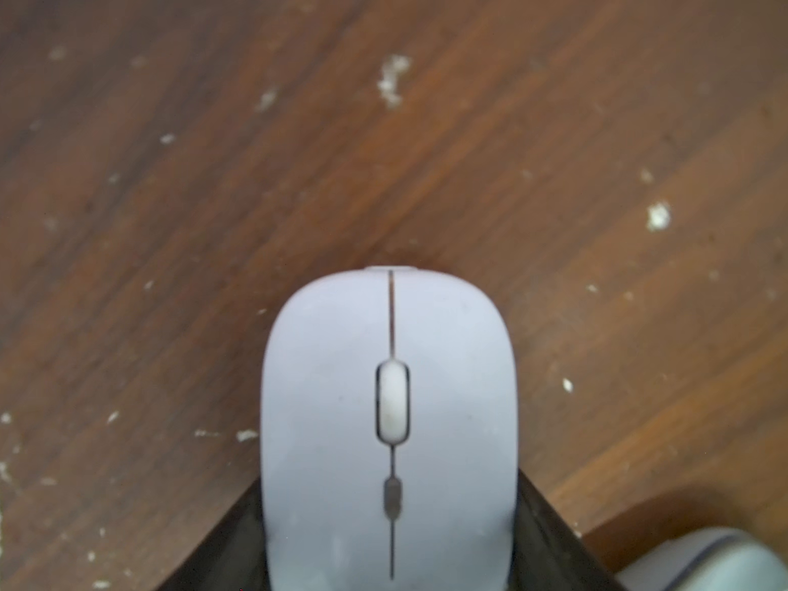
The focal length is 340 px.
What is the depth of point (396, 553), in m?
0.07
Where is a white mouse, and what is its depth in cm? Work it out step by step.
Position in the image: (389, 412)
Edge pixels: (261, 437), (517, 437)
Span in pixels = 517 - 261 = 256 px
Real span ≈ 5.5 cm
Depth = focal length * real span / span in pixels = 340 * 5.5 / 256 = 7.3 cm
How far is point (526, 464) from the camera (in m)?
0.10
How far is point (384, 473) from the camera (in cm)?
7.1
